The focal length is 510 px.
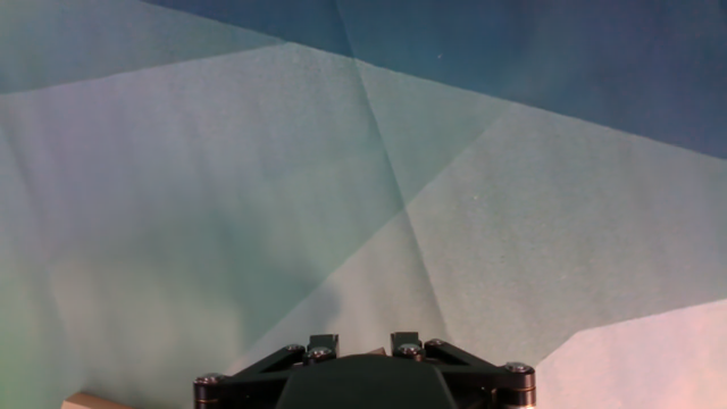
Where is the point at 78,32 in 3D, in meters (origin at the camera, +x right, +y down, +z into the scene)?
(-0.172, -0.107, 0.306)

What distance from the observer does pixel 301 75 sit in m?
0.302

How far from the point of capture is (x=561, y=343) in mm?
299

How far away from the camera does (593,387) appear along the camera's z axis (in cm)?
29.9

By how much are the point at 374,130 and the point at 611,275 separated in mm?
161

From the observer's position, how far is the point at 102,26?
305 mm

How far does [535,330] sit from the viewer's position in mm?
300

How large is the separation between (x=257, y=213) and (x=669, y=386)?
261 mm

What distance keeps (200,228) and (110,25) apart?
13.2 centimetres

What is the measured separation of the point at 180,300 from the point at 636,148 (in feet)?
0.921

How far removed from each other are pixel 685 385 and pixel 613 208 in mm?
111

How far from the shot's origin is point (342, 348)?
0.997ft

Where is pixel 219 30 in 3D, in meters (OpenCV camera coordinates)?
(-0.087, -0.107, 0.303)

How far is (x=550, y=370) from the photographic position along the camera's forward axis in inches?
11.80

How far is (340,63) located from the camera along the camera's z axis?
0.988ft

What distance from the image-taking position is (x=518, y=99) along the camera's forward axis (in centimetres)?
29.8

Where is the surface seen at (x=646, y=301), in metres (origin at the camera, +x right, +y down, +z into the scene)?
(0.161, 0.052, 0.297)

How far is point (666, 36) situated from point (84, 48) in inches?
13.37
